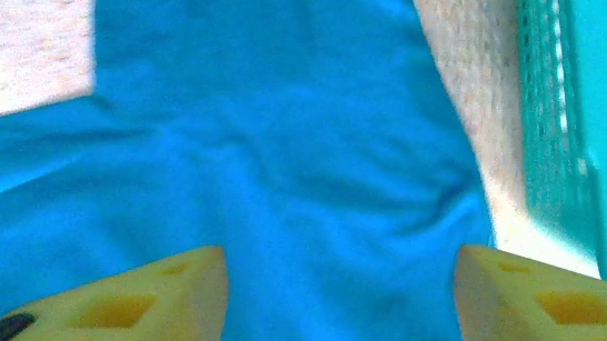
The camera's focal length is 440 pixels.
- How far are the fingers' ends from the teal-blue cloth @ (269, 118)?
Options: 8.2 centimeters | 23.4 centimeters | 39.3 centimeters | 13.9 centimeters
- 13.9 centimeters
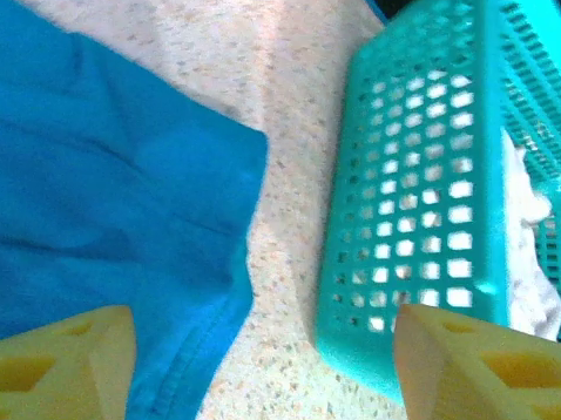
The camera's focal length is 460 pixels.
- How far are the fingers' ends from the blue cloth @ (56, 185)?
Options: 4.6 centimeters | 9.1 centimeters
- 9.1 centimeters
